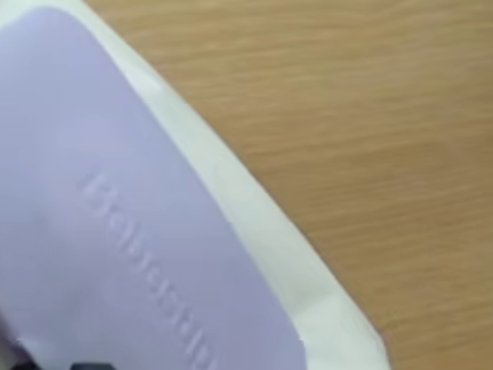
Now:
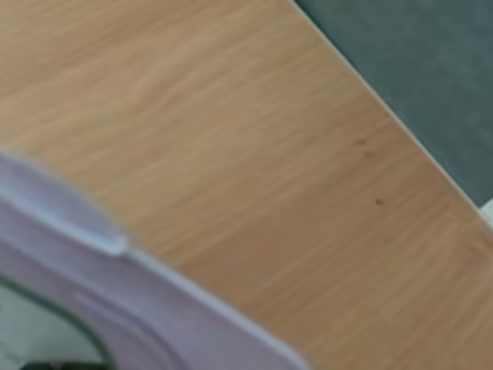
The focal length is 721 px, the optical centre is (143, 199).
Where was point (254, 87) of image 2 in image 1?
[471, 30]
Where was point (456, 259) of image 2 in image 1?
out of view
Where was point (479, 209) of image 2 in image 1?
out of view
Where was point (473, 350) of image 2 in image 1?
out of view
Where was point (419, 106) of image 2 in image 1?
out of view
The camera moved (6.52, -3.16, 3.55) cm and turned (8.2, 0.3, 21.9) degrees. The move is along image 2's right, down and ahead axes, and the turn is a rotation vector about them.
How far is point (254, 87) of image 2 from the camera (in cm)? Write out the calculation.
Same point in image 1: (471, 30)
Lens distortion: small
Without the rotation = (471, 30) rotated by (-8.2, -0.3, -21.9) degrees = (391, 29)
Parallax in x = 391 − 254 = 137 px
Pixels from centre = 391 − 143 = 248 px
Depth = (focal length × move right − pixels from centre × move ahead) / parallax = (721 × 6.52 − 248 × 3.55) / 137 = (4700.92 − 880.4) / 137 = 3820.52 / 137 = 27.9 cm
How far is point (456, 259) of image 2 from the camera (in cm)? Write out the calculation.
Same point in image 1: out of view, so can't triangulate
Estimated depth ≈ 25.4 cm
